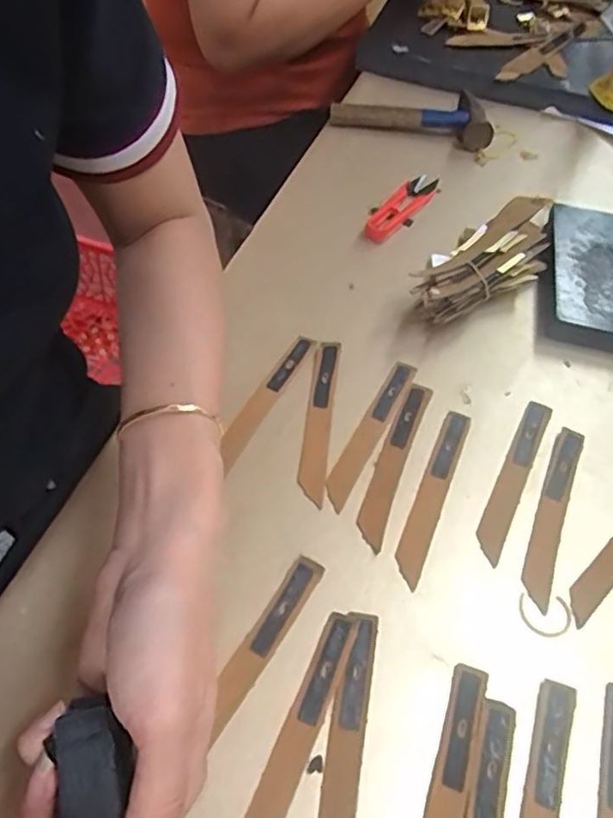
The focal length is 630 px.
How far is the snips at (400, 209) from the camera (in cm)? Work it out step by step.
Opposite edges: (366, 239), (437, 178)
True span ≈ 8.4 cm
Span in the image = √((437 − 366)² + (239 − 178)²) = 94 px
Distance from the camera = focal length × true span ÷ span in the image = 630 × 8.4 ÷ 94 = 56.3 cm
